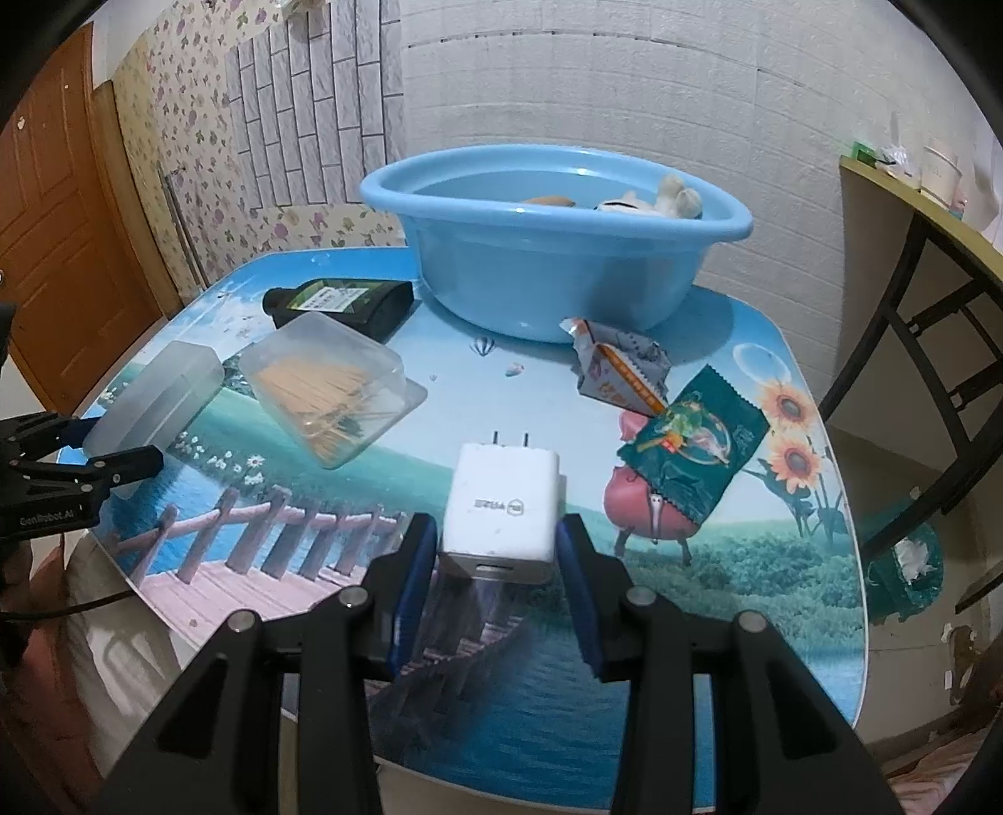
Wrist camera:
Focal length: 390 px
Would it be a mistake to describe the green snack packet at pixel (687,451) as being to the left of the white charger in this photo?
Yes.
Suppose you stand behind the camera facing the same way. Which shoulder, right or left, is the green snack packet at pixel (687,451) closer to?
Right.
